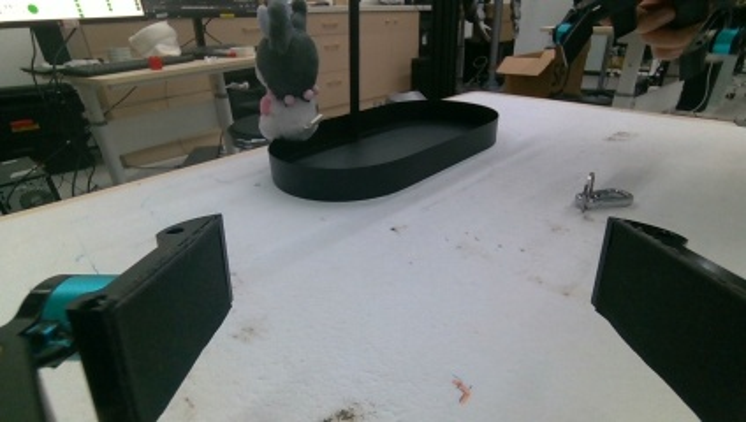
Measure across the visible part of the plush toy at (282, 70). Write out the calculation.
Actual size ≈ 5.4 cm
Endpoints: (257, 71), (317, 69)
Size in pixels = sqrt((317 - 257)^2 + (71 - 69)^2) = 60 px
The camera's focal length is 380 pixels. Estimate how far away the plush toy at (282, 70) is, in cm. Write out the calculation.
Distance = focal length * actual size / size in pixels = 380 * 5.4 / 60 = 34.2 cm
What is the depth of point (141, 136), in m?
1.63
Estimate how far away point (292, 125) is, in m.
0.37
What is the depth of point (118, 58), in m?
1.45
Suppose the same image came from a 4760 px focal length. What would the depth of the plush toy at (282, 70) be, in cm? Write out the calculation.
Distance = focal length * actual size / size in pixels = 4760 * 5.4 / 60 = 428.4 cm
